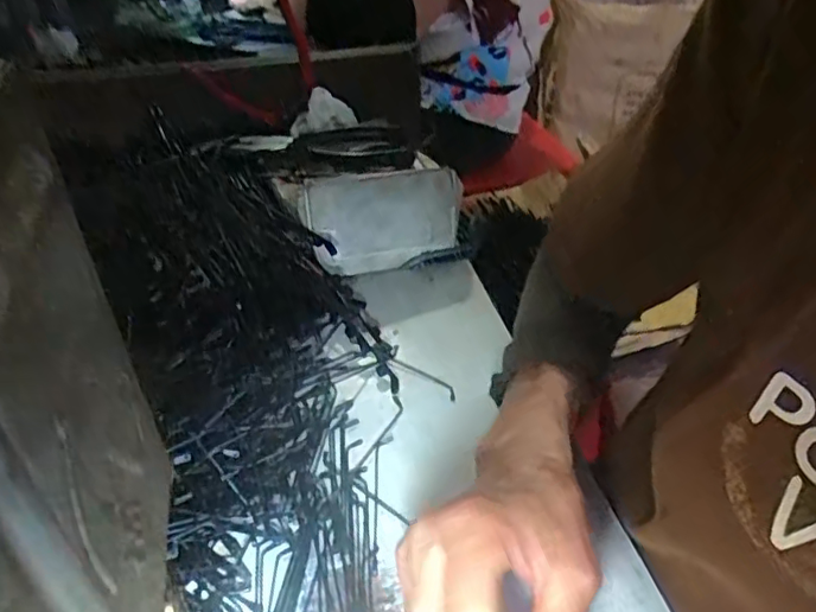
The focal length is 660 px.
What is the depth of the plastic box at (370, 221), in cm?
52.3
